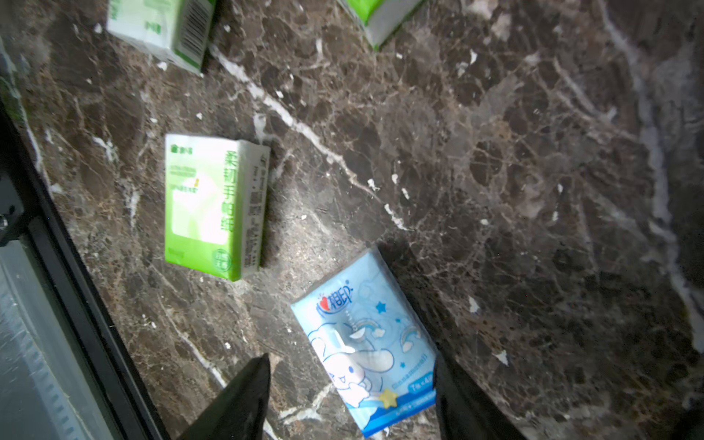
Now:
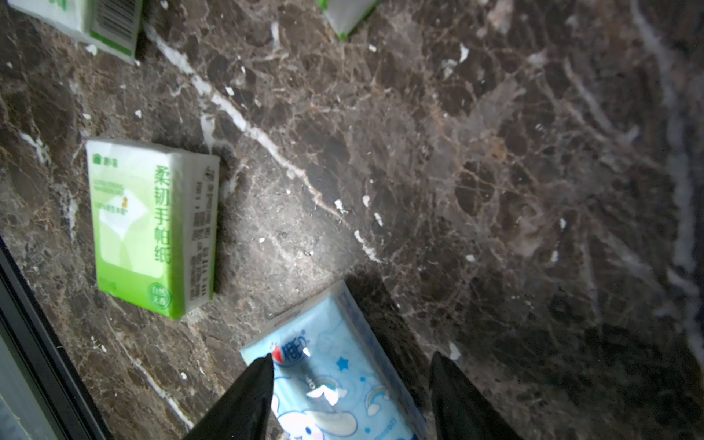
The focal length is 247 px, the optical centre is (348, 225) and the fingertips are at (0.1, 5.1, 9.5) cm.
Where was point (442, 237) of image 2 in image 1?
[460, 206]
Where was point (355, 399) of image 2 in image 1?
[392, 338]
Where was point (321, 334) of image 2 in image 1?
[362, 282]
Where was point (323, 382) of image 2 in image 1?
[364, 324]
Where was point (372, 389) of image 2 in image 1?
[406, 329]
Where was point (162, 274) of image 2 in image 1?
[225, 241]
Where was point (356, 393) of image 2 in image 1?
[393, 332]
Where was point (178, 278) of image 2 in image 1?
[237, 245]
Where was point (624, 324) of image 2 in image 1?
[617, 270]
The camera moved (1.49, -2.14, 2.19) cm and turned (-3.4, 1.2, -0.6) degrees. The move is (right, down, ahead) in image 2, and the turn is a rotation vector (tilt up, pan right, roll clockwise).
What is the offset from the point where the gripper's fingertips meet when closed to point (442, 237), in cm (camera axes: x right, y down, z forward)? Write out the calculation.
In image 1: (460, 206)
Lens distortion: small
Without the rotation = (460, 206) rotated by (3.4, -1.2, 0.6) degrees = (455, 193)
Disparity in y = 193 - 237 = -44 px
Pixels from centre = 193 - 225 = -32 px
Depth = (focal length * move down - pixels from centre * move ahead) / disparity = (247 * (-2.14) - (-32) * 2.19) / (-44) = (-528.58 - (-70.08)) / (-44) = -458.5 / (-44) = 10.4 cm
Right of the camera = (x - centre x) * depth / focal length = (442 - 348) * 10.4 / 247 = 4.0 cm
Down from the camera = (y - centre y) * depth / focal length = (237 - 225) * 10.4 / 247 = 0.5 cm
From the fingertips = (right, down, depth) - fingertips = (4.0, 0.5, 10.4) - (0.1, 5.1, 9.5) = (3.9, -4.6, 0.9) cm
Between the fingers? no
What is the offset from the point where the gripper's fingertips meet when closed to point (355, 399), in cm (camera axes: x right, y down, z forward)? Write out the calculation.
In image 1: (392, 338)
Lens distortion: small
Without the rotation = (392, 338) rotated by (3.4, -1.2, 0.6) degrees = (385, 321)
Disparity in y = 321 - 399 = -78 px
Pixels from centre = 321 - 225 = 96 px
Depth = (focal length * move down - pixels from centre * move ahead) / disparity = (247 * (-2.14) - 96 * 2.19) / (-78) = (-528.58 - 210.24) / (-78) = -738.82 / (-78) = 9.5 cm
Right of the camera ≈ 0.3 cm
Down from the camera ≈ 6.2 cm
From the fingertips = (right, down, depth) - fingertips = (0.3, 6.2, 9.5) - (0.1, 5.1, 9.5) = (0.2, 1.1, 0.0) cm
Between the fingers? yes
